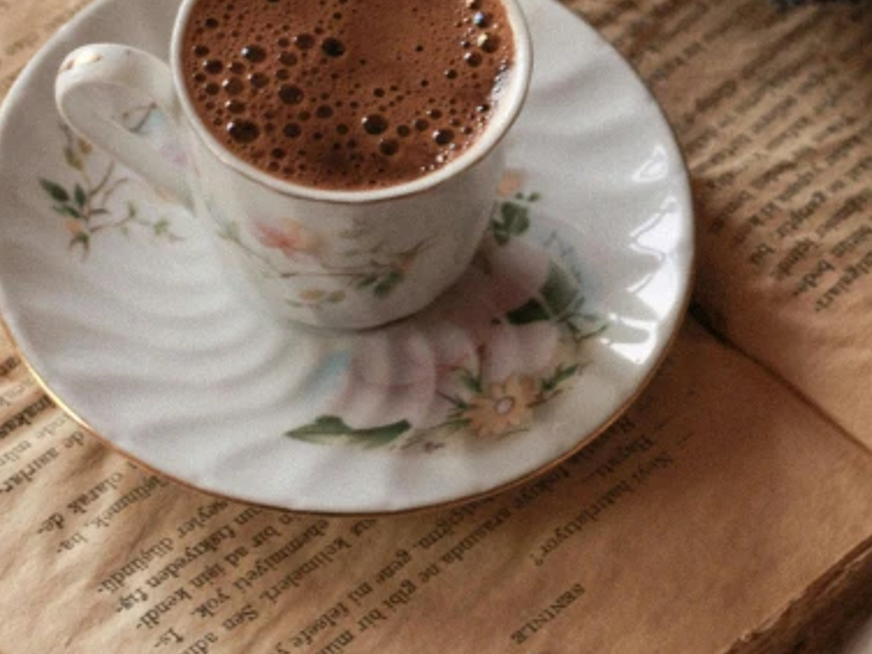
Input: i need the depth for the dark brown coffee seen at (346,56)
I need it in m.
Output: 0.478
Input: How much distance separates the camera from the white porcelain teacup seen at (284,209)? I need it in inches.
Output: 18.2
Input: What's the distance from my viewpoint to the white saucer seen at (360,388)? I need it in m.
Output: 0.485
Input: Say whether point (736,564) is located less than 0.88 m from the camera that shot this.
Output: yep
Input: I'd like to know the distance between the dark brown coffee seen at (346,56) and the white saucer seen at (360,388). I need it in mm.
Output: 56
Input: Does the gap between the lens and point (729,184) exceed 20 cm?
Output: yep
